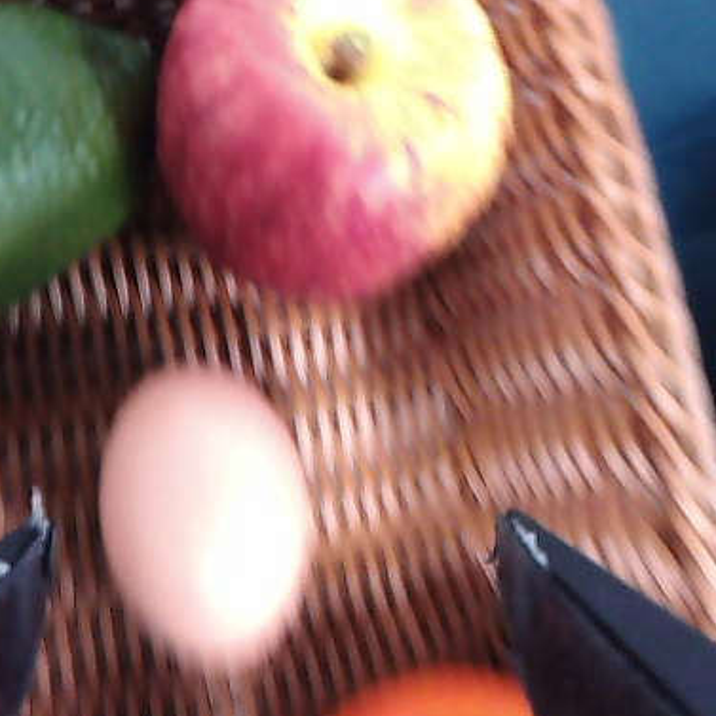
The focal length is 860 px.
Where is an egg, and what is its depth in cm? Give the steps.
Position in the image: (207, 523)
Opposite edges: (103, 531), (311, 505)
Size in the image = √((311 − 103)² + (531 − 505)²) = 210 px
Physical size ≈ 4.4 cm
Depth = focal length × physical size ÷ size in the image = 860 × 4.4 ÷ 210 = 18.0 cm
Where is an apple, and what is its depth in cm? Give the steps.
Position in the image: (333, 78)
Opposite edges: (160, 93), (507, 134)
Size in the image = √((507 − 160)² + (134 − 93)²) = 349 px
Physical size ≈ 6.6 cm
Depth = focal length × physical size ÷ size in the image = 860 × 6.6 ÷ 349 = 16.3 cm
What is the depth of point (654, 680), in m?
0.083
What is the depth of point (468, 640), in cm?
21.2
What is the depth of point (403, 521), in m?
0.214
